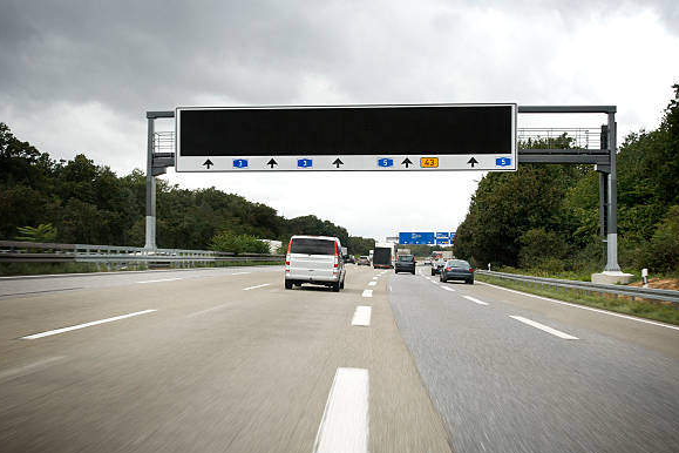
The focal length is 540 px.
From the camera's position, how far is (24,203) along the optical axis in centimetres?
5998

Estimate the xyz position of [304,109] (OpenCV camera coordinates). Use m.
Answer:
(-1.51, -5.00, 23.28)

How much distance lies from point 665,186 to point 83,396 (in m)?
44.1

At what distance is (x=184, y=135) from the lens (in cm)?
2435

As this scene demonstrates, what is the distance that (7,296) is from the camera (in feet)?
38.5

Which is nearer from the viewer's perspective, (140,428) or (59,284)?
(140,428)

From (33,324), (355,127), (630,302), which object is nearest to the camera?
(33,324)

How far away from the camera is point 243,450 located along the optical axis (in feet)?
10.2

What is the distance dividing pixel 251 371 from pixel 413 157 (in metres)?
18.2

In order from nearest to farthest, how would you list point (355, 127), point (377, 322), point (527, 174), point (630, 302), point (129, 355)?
point (129, 355) < point (377, 322) < point (630, 302) < point (355, 127) < point (527, 174)

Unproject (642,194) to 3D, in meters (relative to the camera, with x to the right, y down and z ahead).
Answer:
(27.30, -2.91, 48.48)

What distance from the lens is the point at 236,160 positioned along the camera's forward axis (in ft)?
78.3

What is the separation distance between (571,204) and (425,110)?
4449cm

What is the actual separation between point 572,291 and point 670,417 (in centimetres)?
1793

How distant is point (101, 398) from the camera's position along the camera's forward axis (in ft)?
13.5

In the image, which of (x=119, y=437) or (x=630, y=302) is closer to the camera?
(x=119, y=437)

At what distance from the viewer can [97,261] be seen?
23767 mm

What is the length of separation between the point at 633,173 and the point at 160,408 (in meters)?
55.3

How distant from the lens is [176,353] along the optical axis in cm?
602

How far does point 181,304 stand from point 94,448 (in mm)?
8486

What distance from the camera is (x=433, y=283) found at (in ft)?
95.3

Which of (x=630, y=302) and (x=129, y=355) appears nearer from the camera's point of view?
(x=129, y=355)

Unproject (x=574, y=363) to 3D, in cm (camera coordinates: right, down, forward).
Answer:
(265, 154, 607)
